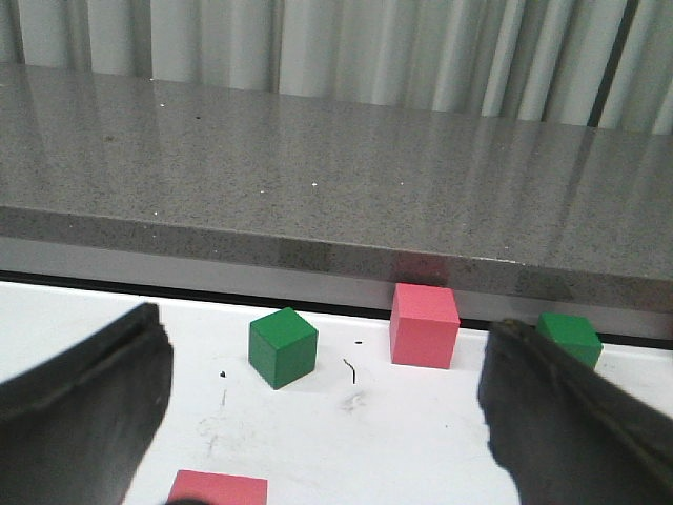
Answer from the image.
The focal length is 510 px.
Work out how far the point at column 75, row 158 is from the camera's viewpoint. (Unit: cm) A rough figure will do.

69 cm

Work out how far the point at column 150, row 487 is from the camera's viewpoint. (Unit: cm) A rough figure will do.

39 cm

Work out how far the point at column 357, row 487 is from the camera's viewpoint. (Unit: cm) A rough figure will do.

41 cm

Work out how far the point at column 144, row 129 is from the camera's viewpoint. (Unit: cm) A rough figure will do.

82 cm

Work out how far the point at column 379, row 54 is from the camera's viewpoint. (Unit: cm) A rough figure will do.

109 cm

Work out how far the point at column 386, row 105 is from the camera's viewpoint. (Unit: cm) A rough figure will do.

114 cm

